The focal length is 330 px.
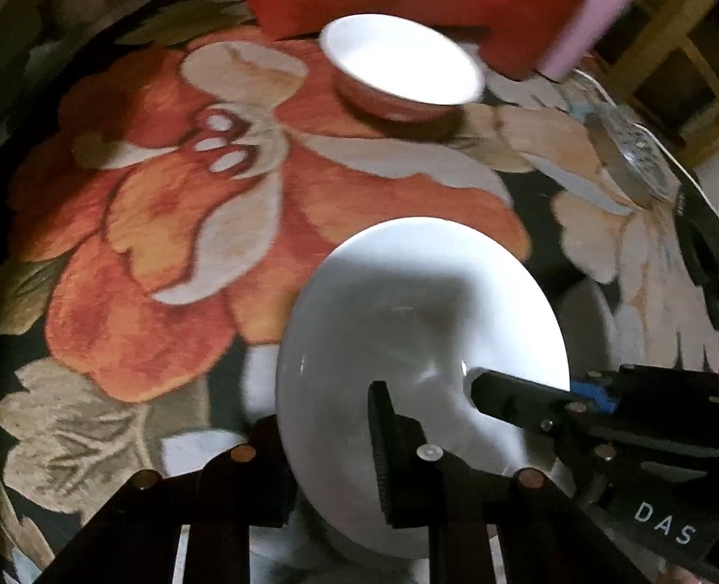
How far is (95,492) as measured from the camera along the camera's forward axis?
0.370ft

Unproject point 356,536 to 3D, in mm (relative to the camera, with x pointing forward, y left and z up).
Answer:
(89, 0, -81)

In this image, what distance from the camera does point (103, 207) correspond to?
0.513 ft

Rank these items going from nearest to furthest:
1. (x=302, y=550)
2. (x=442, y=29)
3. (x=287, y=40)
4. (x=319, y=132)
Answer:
(x=302, y=550) → (x=319, y=132) → (x=287, y=40) → (x=442, y=29)

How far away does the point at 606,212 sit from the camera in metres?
0.253

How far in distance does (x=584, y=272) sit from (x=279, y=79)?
277 mm

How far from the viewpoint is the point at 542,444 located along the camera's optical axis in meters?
0.109

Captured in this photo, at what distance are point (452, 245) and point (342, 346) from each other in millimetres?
58

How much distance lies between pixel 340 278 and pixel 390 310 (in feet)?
0.127

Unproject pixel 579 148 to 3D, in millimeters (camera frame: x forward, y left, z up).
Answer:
(273, -234, 154)

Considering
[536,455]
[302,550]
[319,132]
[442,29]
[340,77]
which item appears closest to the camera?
[536,455]

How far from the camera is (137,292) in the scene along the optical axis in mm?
150

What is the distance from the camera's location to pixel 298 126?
0.199 metres

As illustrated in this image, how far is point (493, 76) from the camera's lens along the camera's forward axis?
274 mm

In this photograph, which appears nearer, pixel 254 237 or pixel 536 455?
pixel 536 455

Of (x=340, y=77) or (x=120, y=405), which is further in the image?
(x=340, y=77)

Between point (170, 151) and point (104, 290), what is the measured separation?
9.7 centimetres

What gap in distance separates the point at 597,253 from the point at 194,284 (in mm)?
300

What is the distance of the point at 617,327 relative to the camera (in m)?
0.217

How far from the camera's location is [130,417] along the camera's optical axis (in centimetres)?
13.2

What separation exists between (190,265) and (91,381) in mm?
86

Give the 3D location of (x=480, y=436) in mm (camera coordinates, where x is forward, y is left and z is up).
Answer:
(137, -57, -66)
